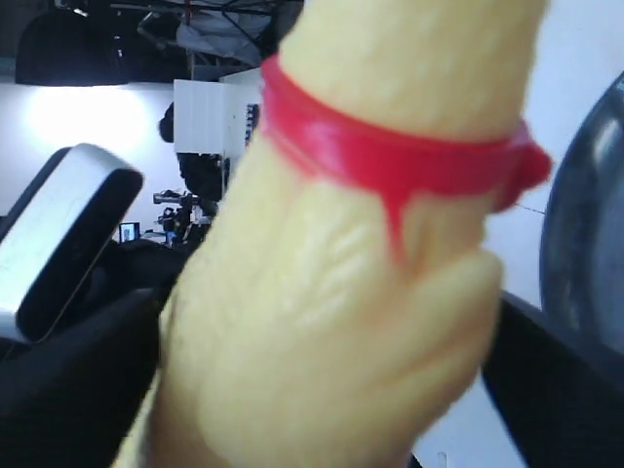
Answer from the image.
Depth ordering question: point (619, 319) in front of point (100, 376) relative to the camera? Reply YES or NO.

NO

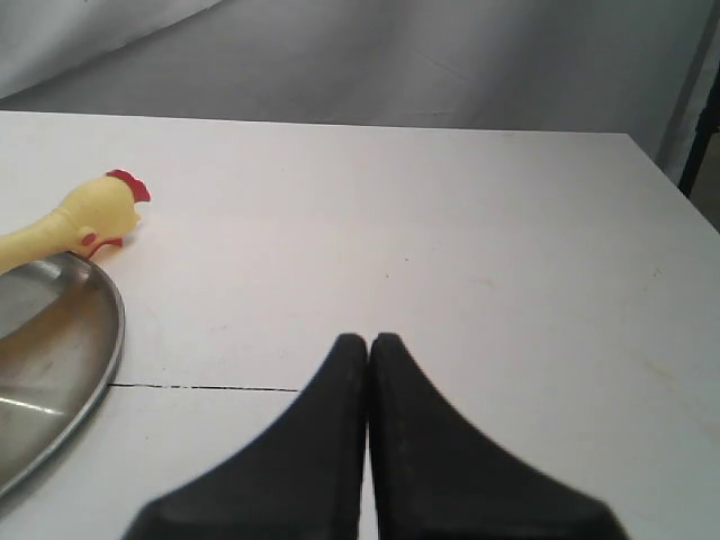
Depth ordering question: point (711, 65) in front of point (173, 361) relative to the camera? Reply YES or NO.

NO

